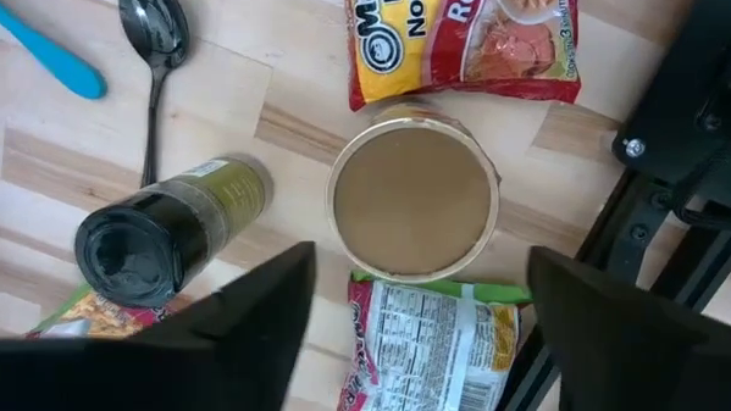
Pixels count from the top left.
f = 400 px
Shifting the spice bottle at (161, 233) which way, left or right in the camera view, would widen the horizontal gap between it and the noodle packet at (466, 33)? left
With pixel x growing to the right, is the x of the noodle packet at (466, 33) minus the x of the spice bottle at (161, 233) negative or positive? positive
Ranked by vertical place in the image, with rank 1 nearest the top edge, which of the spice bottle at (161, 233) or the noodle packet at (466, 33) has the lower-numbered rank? the noodle packet
